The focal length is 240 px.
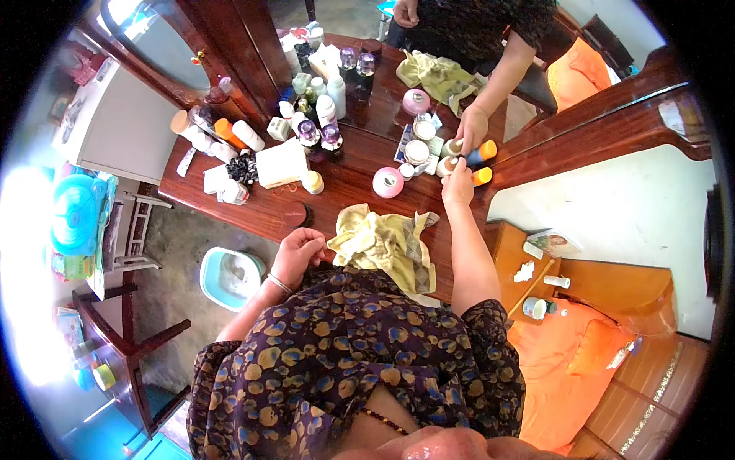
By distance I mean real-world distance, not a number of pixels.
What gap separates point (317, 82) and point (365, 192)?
0.339m

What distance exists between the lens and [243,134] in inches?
19.22

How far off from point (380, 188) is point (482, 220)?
321 mm

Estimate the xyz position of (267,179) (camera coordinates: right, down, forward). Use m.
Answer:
(-0.245, -0.163, 0.553)

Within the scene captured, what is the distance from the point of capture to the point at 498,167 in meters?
0.483

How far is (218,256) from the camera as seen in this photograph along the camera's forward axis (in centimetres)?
121.5

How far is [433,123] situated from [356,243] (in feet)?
1.250

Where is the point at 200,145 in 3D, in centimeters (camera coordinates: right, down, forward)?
(-46.8, -28.3, 51.4)

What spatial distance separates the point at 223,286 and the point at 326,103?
121.6 cm

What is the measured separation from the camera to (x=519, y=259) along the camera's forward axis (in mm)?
914

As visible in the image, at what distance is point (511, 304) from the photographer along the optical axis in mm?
921

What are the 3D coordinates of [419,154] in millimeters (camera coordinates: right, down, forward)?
(141, -226, 561)

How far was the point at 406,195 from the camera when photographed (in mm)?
650

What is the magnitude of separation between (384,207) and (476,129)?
1.117ft

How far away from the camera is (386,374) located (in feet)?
0.628

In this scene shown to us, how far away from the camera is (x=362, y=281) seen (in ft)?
1.135

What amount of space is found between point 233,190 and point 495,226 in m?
0.964

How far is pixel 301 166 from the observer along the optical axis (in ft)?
1.797
